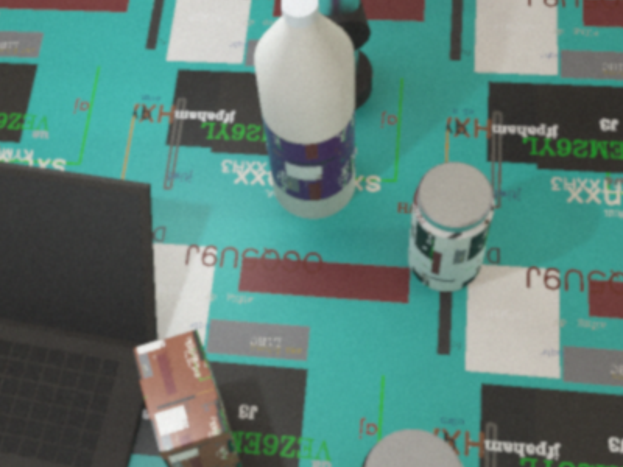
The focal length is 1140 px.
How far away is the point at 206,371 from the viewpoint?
38.18 inches

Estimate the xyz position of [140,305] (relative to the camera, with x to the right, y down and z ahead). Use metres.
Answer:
(-0.165, 0.070, 1.095)

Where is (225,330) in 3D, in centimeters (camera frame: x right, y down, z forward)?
(-8.7, 9.8, 115.1)

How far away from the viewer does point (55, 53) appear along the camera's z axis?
1.311 meters

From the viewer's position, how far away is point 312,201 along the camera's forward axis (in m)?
1.168

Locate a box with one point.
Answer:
(187, 413)

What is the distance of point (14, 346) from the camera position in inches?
44.81

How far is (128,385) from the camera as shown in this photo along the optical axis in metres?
1.117

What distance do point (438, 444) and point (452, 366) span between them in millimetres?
161

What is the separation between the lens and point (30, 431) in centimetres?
109.8

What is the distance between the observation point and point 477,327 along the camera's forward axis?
114.4 cm

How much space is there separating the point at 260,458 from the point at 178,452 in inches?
6.14

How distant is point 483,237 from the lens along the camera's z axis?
1073 millimetres
